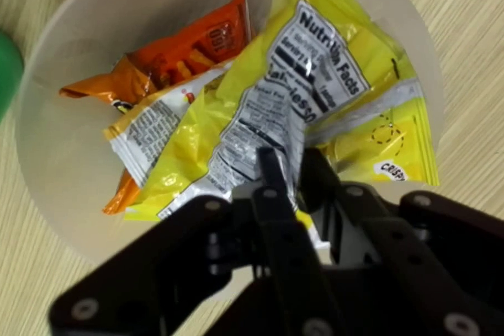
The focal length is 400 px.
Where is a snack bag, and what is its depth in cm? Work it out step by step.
Pixel: (211, 40)
Opposite edges: (99, 98), (248, 18)
Size in pixels = √((248 - 99)² + (98 - 18)²) = 169 px
True size ≈ 8.3 cm
Depth = focal length × true size / size in pixels = 400 × 8.3 / 169 = 19.6 cm
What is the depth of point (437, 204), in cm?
11.9
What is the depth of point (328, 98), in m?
0.153
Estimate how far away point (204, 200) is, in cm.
12.2
